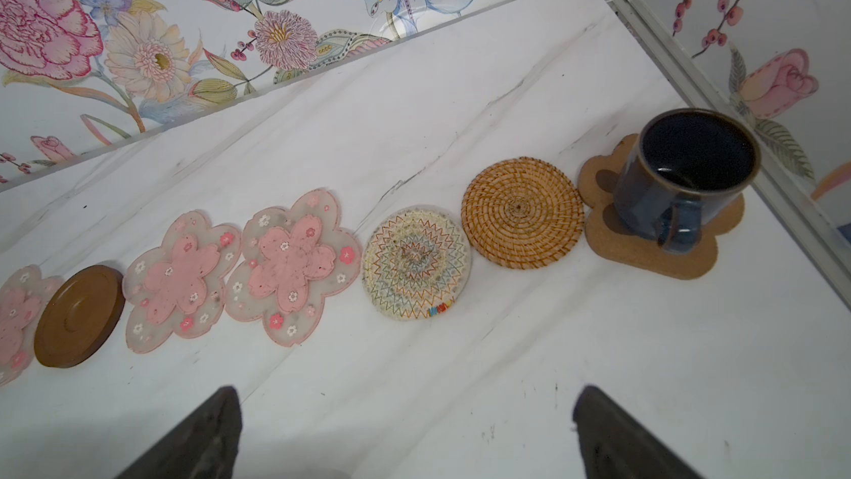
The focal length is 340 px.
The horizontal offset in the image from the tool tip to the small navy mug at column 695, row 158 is 8 inches to the right.
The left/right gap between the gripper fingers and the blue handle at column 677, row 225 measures 7 inches to the right.
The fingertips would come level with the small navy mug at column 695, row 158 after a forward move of 7 inches.
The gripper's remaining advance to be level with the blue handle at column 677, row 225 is 5 inches.
